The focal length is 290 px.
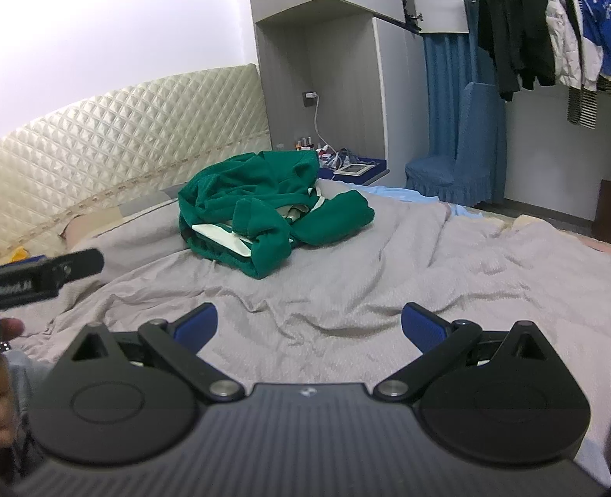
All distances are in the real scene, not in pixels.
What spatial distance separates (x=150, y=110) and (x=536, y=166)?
2.434 m

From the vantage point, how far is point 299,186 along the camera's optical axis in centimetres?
69.2

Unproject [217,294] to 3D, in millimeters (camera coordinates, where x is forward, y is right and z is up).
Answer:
(485, -156, -84)

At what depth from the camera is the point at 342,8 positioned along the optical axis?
967 mm

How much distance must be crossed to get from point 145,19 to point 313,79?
99.3cm

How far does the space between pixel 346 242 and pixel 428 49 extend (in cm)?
194.5

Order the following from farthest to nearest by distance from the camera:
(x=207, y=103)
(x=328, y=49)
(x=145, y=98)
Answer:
1. (x=328, y=49)
2. (x=207, y=103)
3. (x=145, y=98)

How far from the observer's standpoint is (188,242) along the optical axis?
0.619 meters

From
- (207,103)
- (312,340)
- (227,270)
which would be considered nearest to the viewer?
(312,340)

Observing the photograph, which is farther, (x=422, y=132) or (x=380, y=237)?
(x=422, y=132)

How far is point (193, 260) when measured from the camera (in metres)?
0.619

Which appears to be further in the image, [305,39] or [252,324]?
[305,39]

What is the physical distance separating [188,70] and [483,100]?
1.417m

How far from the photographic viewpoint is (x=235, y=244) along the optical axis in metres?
0.538

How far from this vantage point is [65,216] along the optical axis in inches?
27.36

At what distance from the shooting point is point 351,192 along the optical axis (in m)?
0.602

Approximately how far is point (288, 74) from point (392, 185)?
32.89 inches

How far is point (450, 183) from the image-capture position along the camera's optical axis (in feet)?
4.414

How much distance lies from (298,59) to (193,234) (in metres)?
1.251

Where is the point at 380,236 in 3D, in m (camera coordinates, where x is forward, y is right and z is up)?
(0.587, 0.160, 0.025)

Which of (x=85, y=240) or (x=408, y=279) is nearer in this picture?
(x=408, y=279)

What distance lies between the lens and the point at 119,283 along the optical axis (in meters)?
0.533

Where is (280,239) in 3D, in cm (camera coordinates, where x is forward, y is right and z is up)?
(53.6, -4.8, 1.7)
